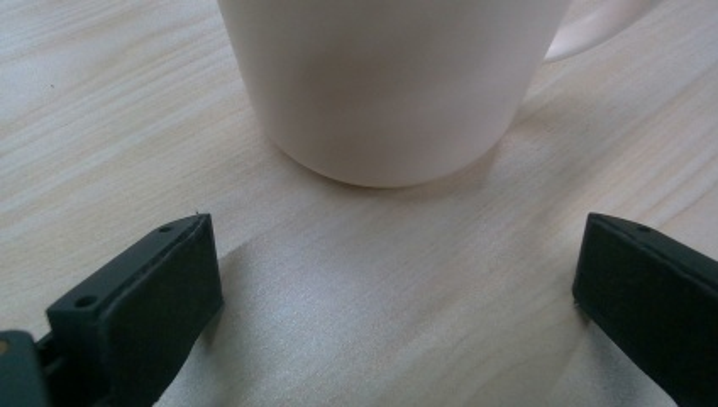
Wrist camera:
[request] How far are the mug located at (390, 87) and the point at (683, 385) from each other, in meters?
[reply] 0.073
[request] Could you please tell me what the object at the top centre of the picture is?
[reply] A pale, off-white mug.
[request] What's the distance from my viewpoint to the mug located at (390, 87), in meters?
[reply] 0.071
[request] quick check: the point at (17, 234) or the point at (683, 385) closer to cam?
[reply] point at (683, 385)
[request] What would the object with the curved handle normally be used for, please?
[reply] Drinking hot beverages.
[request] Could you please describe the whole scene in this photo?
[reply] A plain, pale mug stands on a light wood-grain surface, with only its lower part and a bit of its handle in view. Two dark gripper fingers reach in from the lower left and lower right, with nothing held between them.
